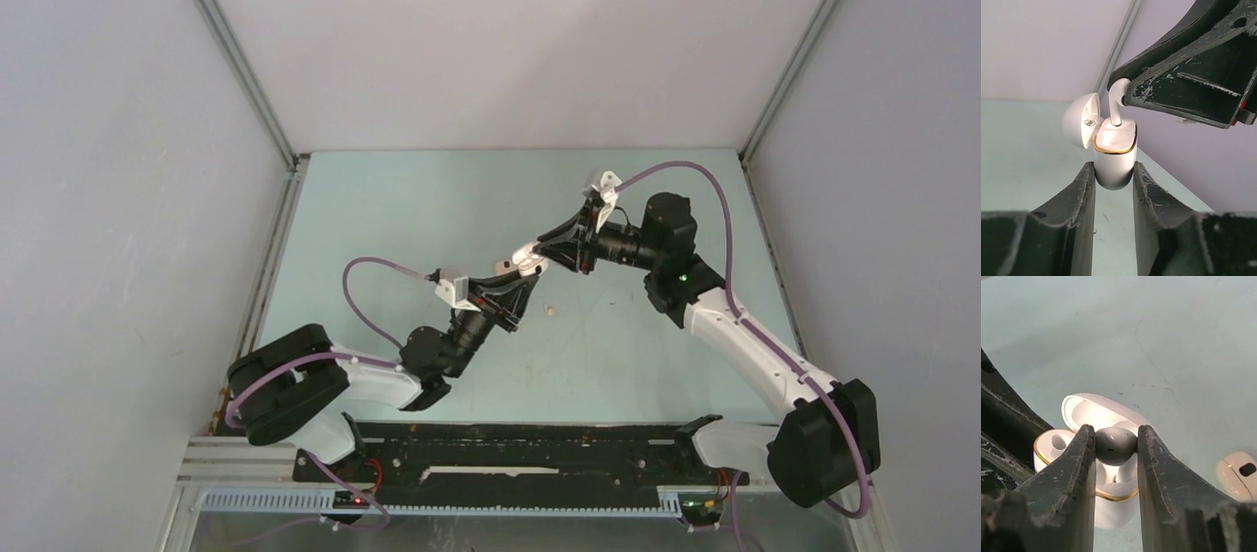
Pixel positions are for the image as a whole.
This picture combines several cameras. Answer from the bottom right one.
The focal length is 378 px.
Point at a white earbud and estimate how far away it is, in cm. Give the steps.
Location: (1117, 444)
Endpoints: (1115, 427), (1115, 466)
Size in the image = 466 - 427 = 39 px
Real size ≈ 1.5 cm
Depth = focal length · real size / size in the image = 378 · 1.5 / 39 = 14.5 cm
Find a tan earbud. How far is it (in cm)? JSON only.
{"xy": [1243, 475], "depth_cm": 39.4}
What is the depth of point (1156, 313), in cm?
58.9
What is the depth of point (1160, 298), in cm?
60.8
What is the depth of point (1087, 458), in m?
0.111
